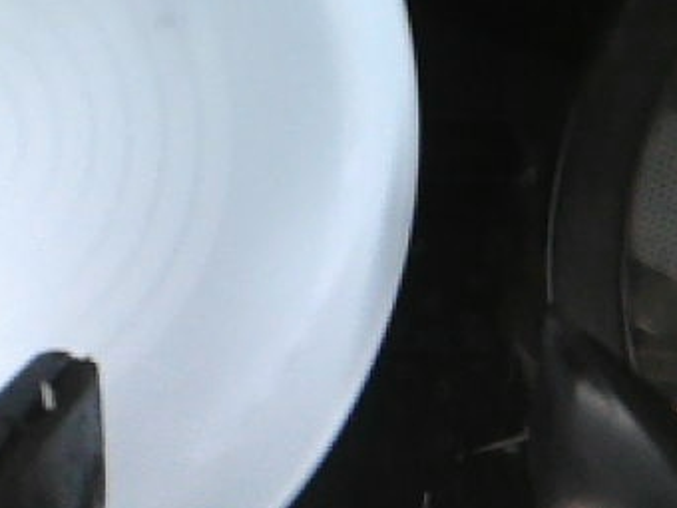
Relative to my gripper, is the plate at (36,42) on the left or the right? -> left
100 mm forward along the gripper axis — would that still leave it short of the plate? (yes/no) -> no
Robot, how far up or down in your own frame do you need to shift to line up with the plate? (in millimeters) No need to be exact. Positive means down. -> -24
